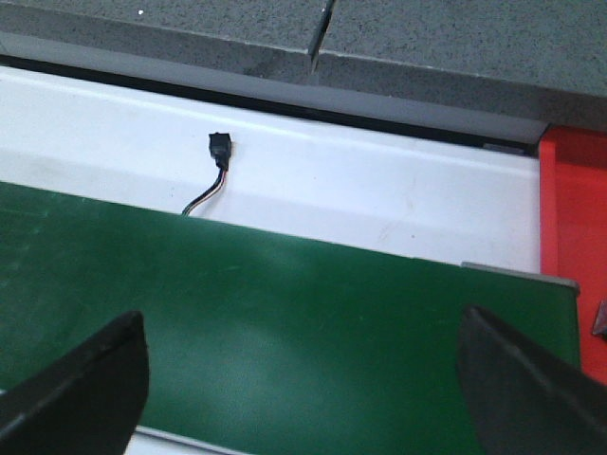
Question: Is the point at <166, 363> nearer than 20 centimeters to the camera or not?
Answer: no

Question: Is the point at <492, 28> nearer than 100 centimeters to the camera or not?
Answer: yes

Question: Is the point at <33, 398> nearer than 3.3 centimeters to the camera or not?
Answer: no

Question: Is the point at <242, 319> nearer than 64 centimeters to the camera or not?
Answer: yes

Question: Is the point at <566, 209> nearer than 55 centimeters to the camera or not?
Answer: yes

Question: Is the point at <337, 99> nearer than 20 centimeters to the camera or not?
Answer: no

